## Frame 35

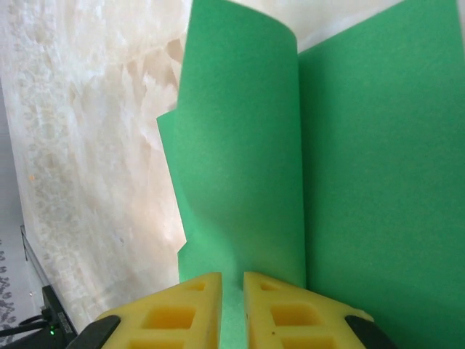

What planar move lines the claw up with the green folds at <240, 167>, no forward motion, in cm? 0.1 cm right, then 4.4 cm up
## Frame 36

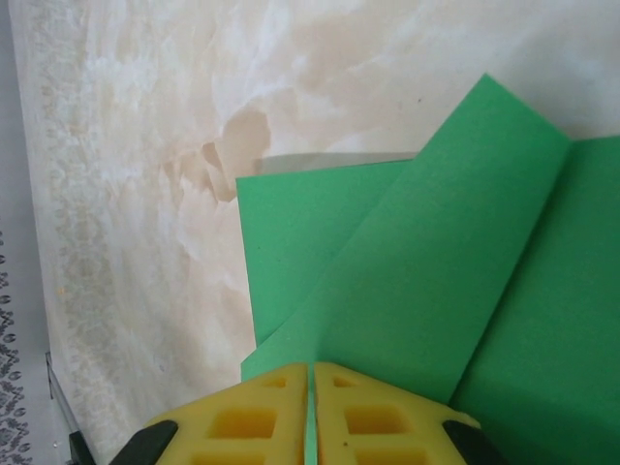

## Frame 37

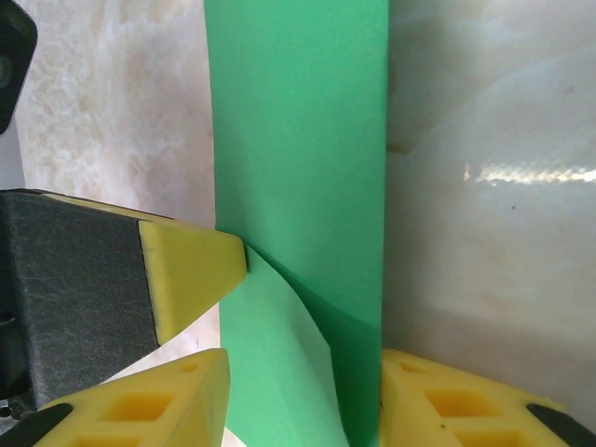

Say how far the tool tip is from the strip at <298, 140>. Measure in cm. 6.0 cm
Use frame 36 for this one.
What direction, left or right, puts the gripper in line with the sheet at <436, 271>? Right
